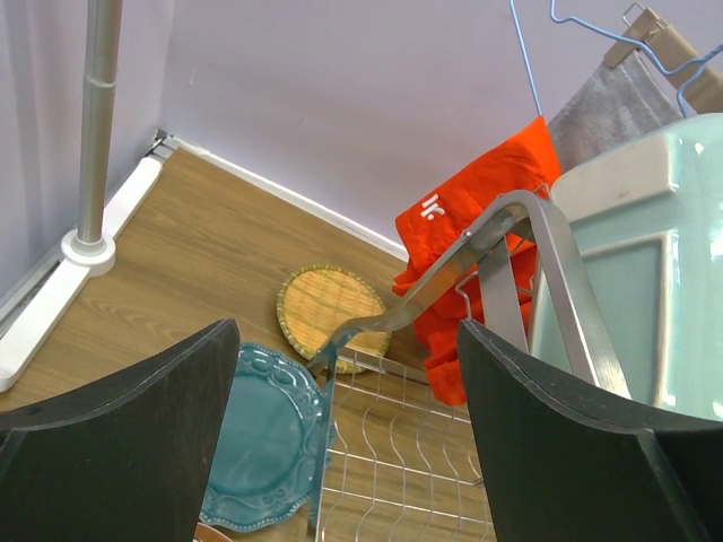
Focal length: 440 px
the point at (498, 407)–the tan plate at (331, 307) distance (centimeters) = 56.3
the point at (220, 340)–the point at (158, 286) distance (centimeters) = 48.4
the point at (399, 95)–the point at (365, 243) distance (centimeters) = 26.1
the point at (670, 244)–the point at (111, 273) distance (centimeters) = 57.3
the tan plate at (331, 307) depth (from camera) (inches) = 26.2
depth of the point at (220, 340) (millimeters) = 136
